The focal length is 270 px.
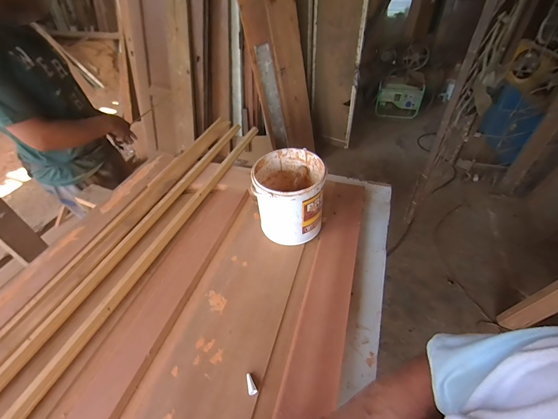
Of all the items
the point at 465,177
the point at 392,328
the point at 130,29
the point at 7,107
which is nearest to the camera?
the point at 7,107

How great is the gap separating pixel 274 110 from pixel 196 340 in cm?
194.7

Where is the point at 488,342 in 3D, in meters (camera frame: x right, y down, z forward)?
(0.235, 0.150, 0.302)

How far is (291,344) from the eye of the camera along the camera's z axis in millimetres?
545

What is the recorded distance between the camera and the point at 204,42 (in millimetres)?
1793

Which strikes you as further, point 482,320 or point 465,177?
point 465,177

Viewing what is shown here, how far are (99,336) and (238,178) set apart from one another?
58.9cm

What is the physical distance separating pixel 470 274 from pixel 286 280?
152.9cm

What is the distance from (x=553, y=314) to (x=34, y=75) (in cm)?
228.9

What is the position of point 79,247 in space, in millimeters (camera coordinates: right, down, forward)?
(-554, 105, 746)

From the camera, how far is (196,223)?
0.801 metres

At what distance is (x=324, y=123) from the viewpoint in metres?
2.394

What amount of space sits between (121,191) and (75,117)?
375 millimetres

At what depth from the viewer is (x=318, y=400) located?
0.479 m

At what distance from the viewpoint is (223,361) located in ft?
1.742

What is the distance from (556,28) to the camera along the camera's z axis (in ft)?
5.996

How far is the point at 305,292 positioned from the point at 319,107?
2.028 metres

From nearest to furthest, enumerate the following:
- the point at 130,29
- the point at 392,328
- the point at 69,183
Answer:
1. the point at 69,183
2. the point at 392,328
3. the point at 130,29

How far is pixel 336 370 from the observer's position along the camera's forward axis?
1.662ft

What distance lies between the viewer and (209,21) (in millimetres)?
1739

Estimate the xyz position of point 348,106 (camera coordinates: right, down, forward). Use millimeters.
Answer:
(582, -857, 2238)

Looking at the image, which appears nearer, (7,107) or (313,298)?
(313,298)

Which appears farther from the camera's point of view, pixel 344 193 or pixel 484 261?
pixel 484 261
